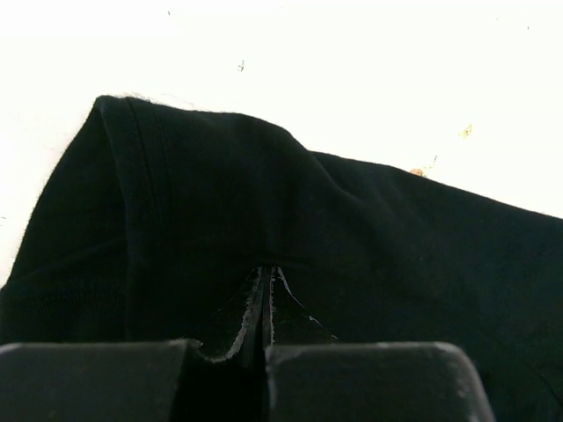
Pixel 48,175 sits 13.1 centimetres from the camera.
The camera depth at pixel 435,117 is 15.4 centimetres.
The actual distance between pixel 233,209 and pixel 215,211 is close to 0.7 centimetres.
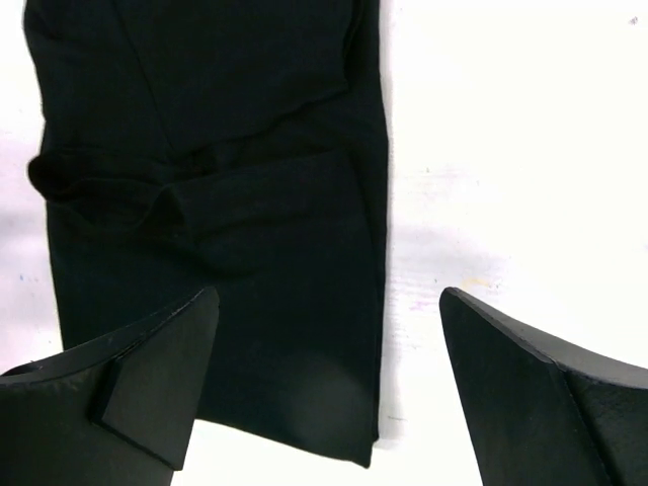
Pixel 231,403 sits 29.6 centimetres from the camera.
The camera depth at pixel 508,113 is 21.7 centimetres.
The actual distance between pixel 509,223 and pixel 458,87 is close to 8.2 centimetres.
